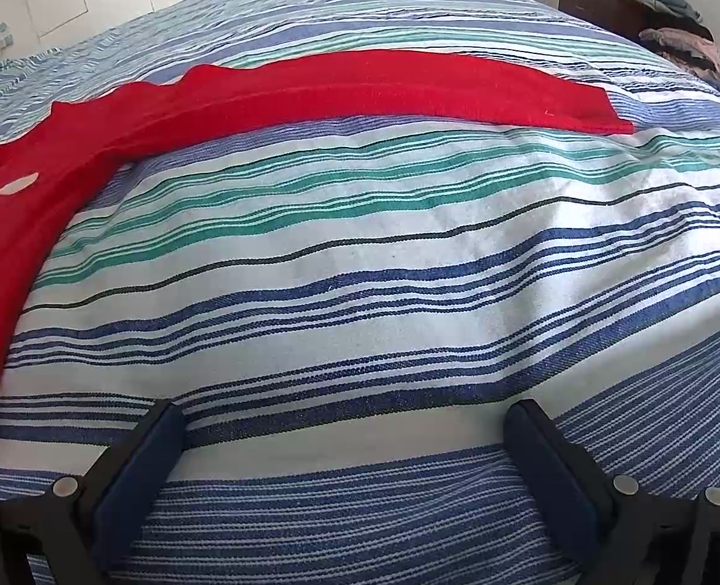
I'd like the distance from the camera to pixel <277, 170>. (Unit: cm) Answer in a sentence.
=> The range from the camera to pixel <277, 170> is 15.6 cm.
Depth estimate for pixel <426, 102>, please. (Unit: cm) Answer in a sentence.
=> In this image, the depth of pixel <426, 102> is roughly 18.6 cm.
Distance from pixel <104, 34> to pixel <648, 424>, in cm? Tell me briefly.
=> Straight-line distance, pixel <648, 424> to pixel <104, 34>: 161.0 cm.
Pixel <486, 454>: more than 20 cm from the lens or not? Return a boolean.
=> false
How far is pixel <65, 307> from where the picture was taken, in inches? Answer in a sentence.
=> The z-distance from the camera to pixel <65, 307> is 4.5 in.
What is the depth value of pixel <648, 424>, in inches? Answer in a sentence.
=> Looking through the camera, pixel <648, 424> is about 3.0 in away.
